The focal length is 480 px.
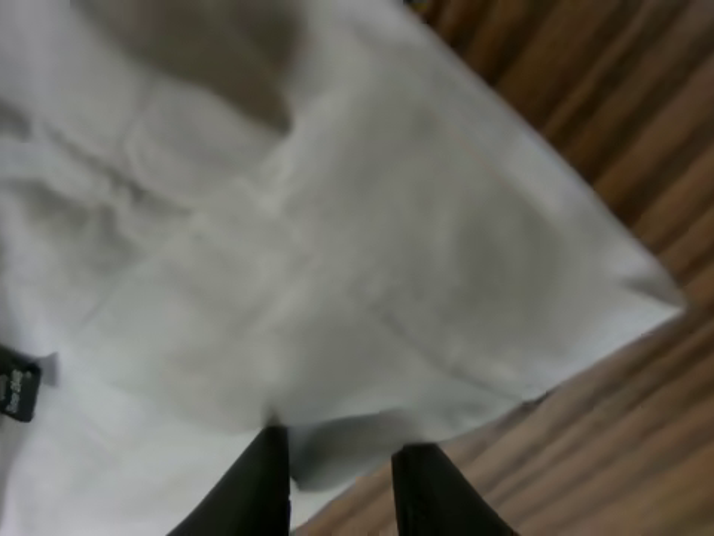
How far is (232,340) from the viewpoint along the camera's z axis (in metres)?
0.086

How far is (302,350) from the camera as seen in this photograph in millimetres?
85

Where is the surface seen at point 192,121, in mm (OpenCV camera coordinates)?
(-22, -20, 64)

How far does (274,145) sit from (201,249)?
0.022m

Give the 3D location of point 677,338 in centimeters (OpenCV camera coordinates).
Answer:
(5.3, 1.2, 8.0)

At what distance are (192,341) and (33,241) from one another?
0.031 metres

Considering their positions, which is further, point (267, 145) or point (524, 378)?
point (524, 378)

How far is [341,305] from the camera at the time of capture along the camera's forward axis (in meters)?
0.078

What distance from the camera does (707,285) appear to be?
2.91 inches

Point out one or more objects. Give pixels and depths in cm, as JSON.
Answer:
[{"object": "small dark tag", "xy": [17, 383], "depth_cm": 10.0}]

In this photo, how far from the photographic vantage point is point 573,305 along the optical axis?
75 millimetres

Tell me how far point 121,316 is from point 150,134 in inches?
1.44

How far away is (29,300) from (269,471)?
0.055 metres

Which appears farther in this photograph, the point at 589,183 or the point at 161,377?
the point at 161,377

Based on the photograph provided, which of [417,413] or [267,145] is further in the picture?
[417,413]

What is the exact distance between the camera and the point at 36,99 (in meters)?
0.066

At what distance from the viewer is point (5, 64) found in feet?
0.209

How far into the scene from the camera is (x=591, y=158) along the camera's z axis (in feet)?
0.216
